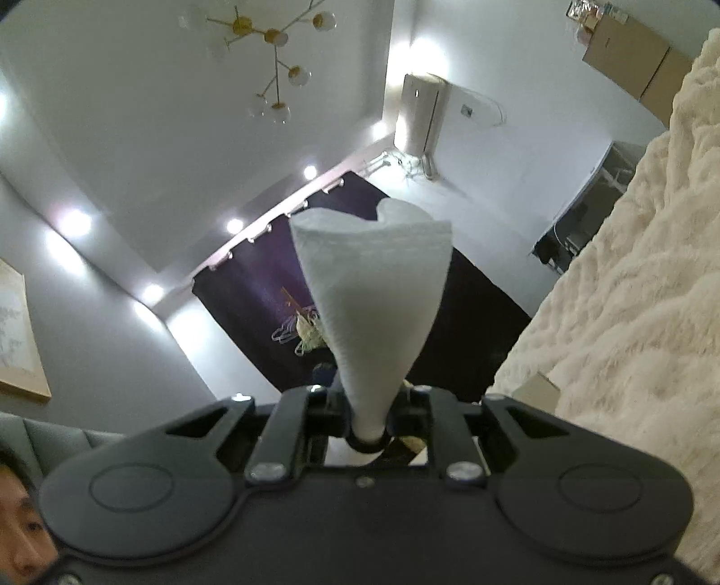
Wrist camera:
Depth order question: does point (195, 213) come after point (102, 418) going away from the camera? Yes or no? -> Yes.
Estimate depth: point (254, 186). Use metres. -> 2.51 meters.
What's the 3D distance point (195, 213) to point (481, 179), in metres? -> 2.48 meters.
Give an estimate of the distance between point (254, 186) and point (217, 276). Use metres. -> 0.96 meters.
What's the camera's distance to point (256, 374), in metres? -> 2.70 meters.
